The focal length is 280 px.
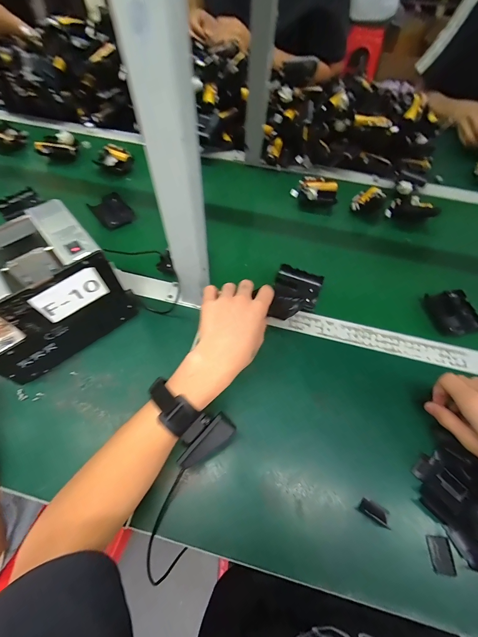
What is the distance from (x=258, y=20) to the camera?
1.559 ft

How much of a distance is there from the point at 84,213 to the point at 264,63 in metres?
0.448

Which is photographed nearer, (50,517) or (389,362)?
(50,517)

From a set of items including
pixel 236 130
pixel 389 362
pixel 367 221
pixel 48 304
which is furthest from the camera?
pixel 236 130

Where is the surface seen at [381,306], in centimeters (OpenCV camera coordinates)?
(31.9, -2.7, 61.7)

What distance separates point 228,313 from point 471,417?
0.961 ft

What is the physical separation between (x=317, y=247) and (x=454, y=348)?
36.3cm

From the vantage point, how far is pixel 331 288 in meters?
0.722

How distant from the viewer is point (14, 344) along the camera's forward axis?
32.7 cm

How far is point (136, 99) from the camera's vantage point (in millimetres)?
221

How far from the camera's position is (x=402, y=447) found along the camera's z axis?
0.367 meters

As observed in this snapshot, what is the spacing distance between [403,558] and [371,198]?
589 millimetres

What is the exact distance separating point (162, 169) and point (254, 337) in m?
0.204

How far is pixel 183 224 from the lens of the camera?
323 mm

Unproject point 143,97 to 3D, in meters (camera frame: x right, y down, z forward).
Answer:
(-0.075, -0.175, 0.217)

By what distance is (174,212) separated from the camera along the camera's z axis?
30.9 centimetres

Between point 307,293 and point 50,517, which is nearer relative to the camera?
point 50,517

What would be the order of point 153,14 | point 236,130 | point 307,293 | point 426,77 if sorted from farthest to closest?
point 426,77
point 236,130
point 307,293
point 153,14

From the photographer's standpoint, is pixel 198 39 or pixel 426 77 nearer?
pixel 198 39

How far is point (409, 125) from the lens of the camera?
61.2 centimetres

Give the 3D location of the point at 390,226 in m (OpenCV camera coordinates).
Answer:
(0.331, -0.201, 0.602)

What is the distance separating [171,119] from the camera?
22.5cm

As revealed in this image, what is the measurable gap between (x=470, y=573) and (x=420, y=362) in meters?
0.246
